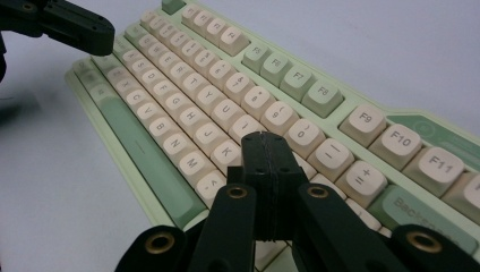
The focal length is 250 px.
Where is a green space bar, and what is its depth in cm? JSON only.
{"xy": [180, 201], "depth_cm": 13.4}
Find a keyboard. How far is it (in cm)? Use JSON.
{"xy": [195, 84], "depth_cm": 17.6}
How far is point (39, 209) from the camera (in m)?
0.18
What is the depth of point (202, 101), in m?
0.17
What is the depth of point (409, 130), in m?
0.12
